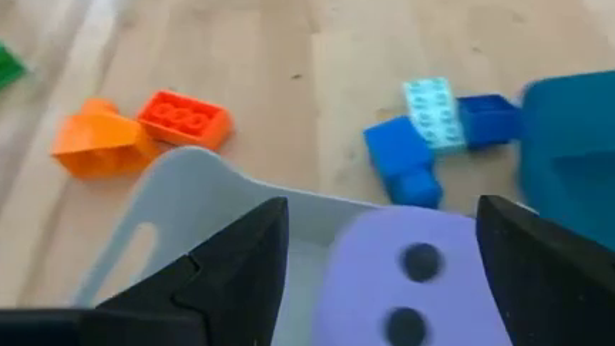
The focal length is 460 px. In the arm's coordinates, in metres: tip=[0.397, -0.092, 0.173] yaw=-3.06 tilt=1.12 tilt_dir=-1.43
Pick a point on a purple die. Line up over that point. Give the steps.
Purple die: at (409, 332)
Where the gripper would land: (393, 338)
Gap right in the image ≈ 0.006 m
Gap up in the image ≈ 0.002 m
Image right, in the arm's axes = (cos(yaw), sin(yaw)) = (cos(-3.06), sin(-3.06)) = (-0.997, -0.082)
Image up, in the arm's axes = (-sin(yaw), cos(yaw)) = (0.082, -0.997)
Move = gap right · image right + gap up · image up = 0.006 · (-0.997, -0.082) + 0.002 · (0.082, -0.997) = (-0.006, -0.002) m
Target = tip + move = (0.397, -0.092) + (-0.006, -0.002) = (0.391, -0.094) m
Distance to move = √((-0.006)² + (-0.002)²) = 0.006 m
Lined up before moving (within 0.02 m)? 0.006 < 0.02, so yes
